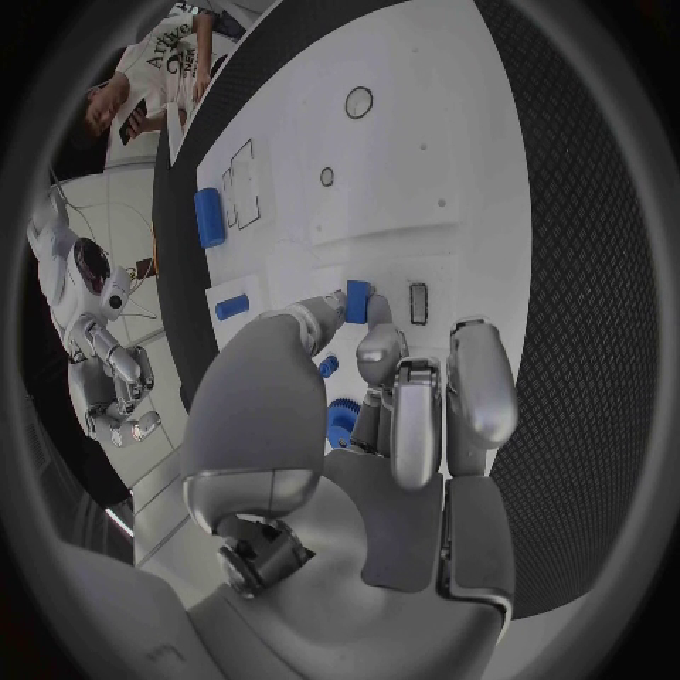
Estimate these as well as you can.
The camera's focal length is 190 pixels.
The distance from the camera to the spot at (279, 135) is 5.6 inches.
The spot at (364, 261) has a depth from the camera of 5.5 inches.
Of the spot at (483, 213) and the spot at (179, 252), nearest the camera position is the spot at (483, 213).
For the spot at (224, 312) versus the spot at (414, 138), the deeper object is the spot at (224, 312).
